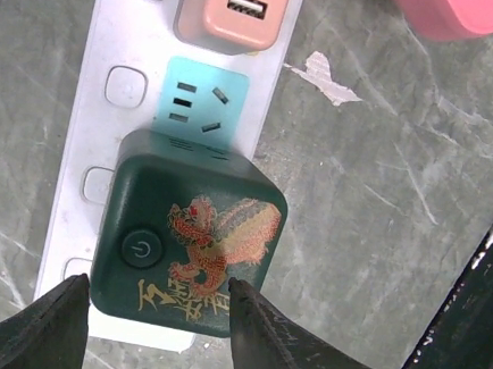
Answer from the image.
If this image had been mistakenly mirrored left-to-right, on which side of the power strip would the orange dragon appear, right or left?
[a] right
[b] left

b

Which side of the orange dragon, left or right, should a spoon go if it must sit between the orange dragon and the power strip in the picture?
[a] left
[b] right

a

Were the photo printed and hung upside down on a wall, which of the orange dragon or the power strip would be seen nearer the ceiling?
[a] the power strip
[b] the orange dragon

b

